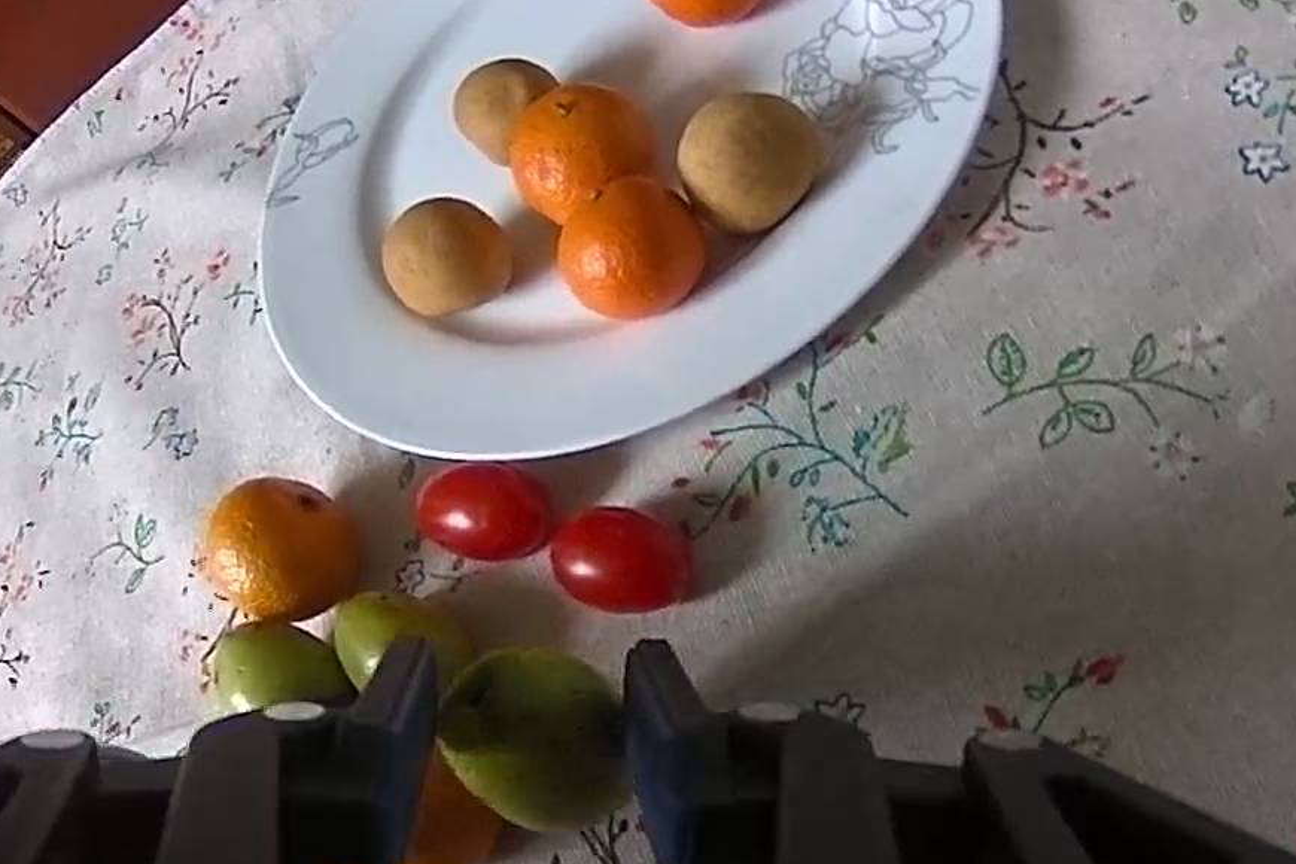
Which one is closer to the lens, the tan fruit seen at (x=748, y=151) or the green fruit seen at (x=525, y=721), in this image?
green fruit
